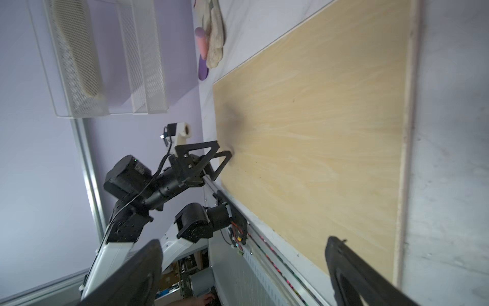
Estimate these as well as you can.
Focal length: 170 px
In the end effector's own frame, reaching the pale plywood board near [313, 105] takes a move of nine centimetres to the right, four centimetres up and sixteen centimetres forward.
